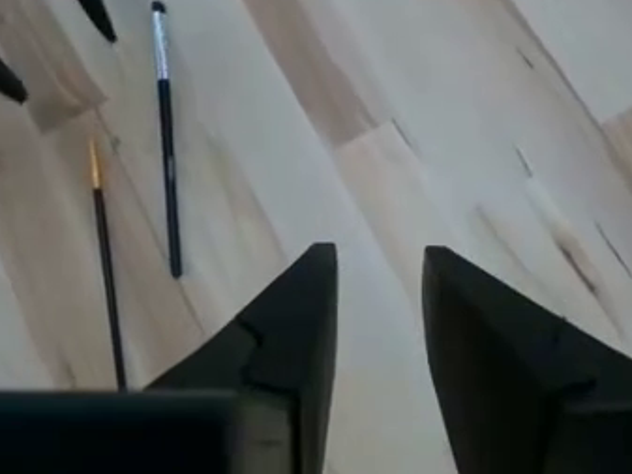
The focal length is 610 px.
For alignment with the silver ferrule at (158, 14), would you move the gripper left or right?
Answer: left
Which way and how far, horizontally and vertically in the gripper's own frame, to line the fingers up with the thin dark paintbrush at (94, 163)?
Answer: left: 13.2 cm; down: 5.7 cm
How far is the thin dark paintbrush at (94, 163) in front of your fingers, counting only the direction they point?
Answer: 20.7 cm
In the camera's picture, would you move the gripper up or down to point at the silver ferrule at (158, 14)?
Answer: up
